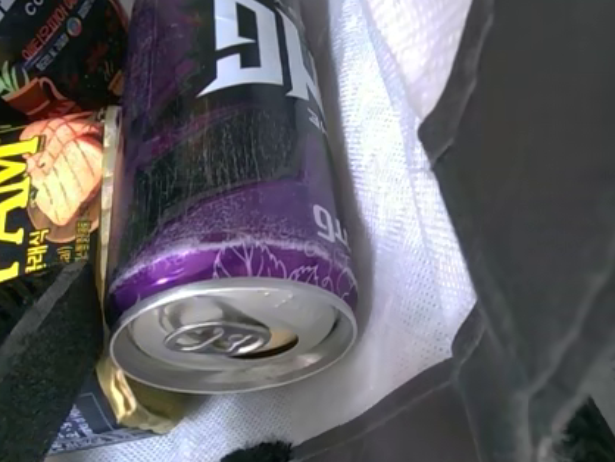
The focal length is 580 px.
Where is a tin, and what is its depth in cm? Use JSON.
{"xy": [233, 283], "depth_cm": 11.3}
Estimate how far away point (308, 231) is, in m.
0.121
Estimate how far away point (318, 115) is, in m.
0.147
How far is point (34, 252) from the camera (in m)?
0.146
